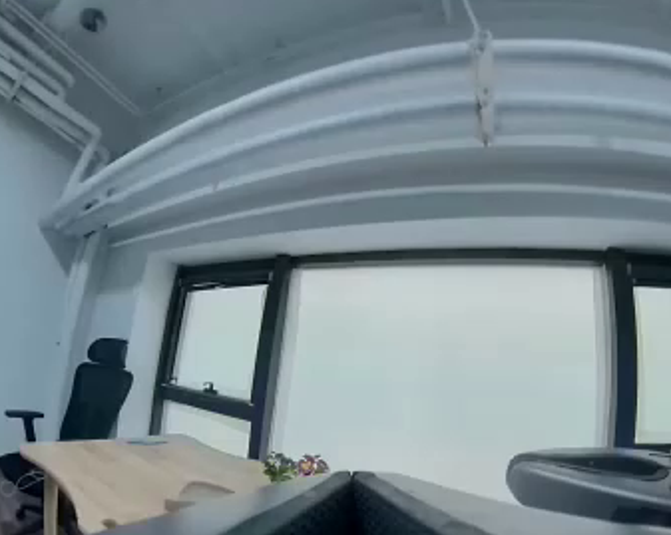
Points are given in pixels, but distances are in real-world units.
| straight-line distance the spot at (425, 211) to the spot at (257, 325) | 3.6 feet |
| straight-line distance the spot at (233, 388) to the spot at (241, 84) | 6.7 feet |
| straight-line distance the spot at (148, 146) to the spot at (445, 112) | 4.1 feet |
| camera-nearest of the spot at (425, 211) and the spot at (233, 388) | The spot at (425, 211) |
